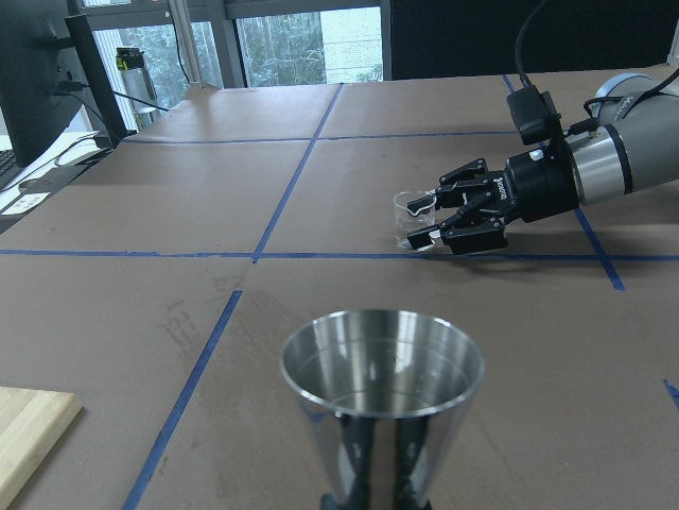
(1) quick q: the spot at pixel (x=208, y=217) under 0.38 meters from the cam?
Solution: No.
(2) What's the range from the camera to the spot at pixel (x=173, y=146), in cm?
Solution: 96.6 centimeters.
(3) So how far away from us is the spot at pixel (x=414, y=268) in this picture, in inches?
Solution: 21.8 inches.
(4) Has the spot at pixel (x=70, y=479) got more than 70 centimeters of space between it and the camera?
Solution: No.
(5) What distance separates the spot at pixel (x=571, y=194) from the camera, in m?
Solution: 0.490 meters.
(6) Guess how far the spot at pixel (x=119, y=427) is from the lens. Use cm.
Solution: 40.3 centimeters.
